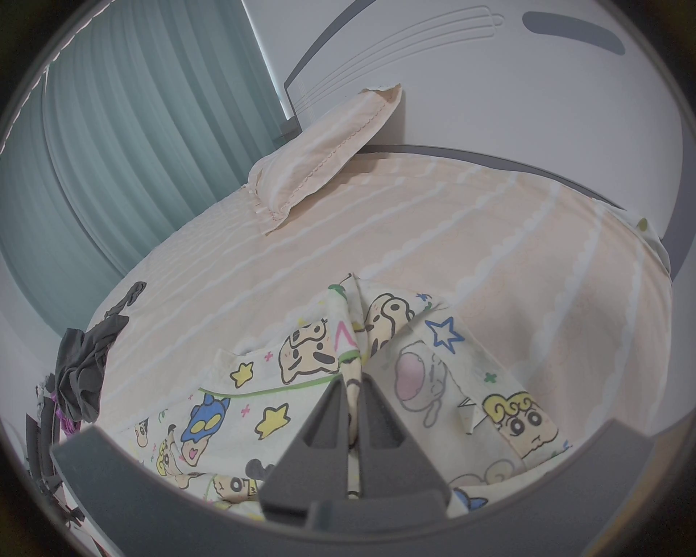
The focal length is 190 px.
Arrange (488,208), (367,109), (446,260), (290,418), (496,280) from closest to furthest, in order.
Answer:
(290,418)
(496,280)
(446,260)
(488,208)
(367,109)

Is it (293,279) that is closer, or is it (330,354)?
(330,354)

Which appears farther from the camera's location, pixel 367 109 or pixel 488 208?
pixel 367 109

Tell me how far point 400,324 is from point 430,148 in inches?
17.38

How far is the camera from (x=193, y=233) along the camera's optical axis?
1.884 ft

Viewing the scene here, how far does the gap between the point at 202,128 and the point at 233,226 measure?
1.17 metres

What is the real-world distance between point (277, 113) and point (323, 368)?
1631 millimetres

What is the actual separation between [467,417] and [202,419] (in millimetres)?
177

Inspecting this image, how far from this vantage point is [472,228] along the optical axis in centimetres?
19.0

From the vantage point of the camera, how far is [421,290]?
0.16 m

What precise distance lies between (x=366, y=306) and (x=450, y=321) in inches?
2.55

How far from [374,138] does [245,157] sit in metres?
1.14

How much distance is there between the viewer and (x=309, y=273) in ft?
0.68

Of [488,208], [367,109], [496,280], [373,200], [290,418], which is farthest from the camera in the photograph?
[367,109]

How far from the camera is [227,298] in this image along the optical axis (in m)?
0.22

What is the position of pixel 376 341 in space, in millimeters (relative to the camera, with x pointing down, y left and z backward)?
(37, -17, -107)

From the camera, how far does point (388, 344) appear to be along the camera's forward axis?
12.7cm

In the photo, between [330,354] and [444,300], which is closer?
[330,354]

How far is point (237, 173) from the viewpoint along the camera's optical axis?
1147 mm

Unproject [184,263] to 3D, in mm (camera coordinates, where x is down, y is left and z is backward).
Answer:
(-38, 404, -374)

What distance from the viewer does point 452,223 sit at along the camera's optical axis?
207 mm

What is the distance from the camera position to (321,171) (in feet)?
1.15

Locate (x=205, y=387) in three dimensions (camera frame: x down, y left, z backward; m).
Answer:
(0.085, 0.111, -0.112)
